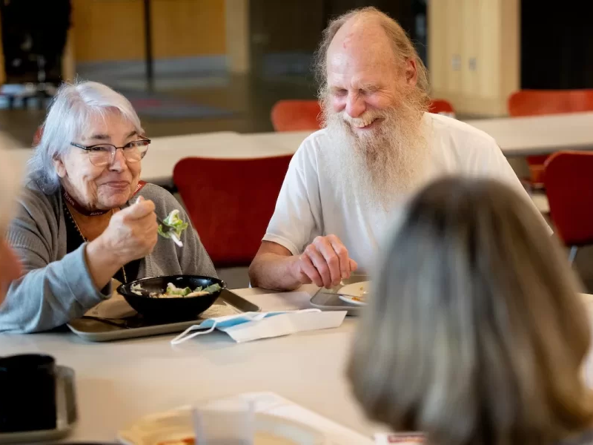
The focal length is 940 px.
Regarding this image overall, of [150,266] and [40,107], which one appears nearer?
[150,266]

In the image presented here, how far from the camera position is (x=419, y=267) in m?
0.87

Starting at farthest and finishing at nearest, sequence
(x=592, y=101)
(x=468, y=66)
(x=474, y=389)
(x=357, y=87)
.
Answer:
(x=468, y=66) → (x=592, y=101) → (x=357, y=87) → (x=474, y=389)

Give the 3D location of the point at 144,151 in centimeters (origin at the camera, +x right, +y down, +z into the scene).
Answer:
(-42, -20, 260)

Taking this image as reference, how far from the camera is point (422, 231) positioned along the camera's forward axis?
88cm

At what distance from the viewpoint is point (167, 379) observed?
1.80 m

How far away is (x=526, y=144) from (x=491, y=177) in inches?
148

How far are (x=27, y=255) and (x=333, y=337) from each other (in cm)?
76

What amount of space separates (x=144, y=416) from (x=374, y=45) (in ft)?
5.15

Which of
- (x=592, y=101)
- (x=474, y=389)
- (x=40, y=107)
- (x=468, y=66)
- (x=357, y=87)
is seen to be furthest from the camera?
(x=40, y=107)

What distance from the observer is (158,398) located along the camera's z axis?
1.70 meters

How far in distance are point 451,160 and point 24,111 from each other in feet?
37.7

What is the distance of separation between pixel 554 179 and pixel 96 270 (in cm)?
260

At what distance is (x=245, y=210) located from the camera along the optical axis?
3818 mm

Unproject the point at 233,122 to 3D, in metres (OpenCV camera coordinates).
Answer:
(-0.77, -1.24, 11.54)

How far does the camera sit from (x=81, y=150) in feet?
7.73

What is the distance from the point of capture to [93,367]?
1.86 m

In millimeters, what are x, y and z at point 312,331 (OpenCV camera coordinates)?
(36, 243, 2096)

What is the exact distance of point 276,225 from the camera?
2.75 metres

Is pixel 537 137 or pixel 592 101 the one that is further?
pixel 592 101

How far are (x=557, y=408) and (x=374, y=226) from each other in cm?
193

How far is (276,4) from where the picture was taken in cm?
1673
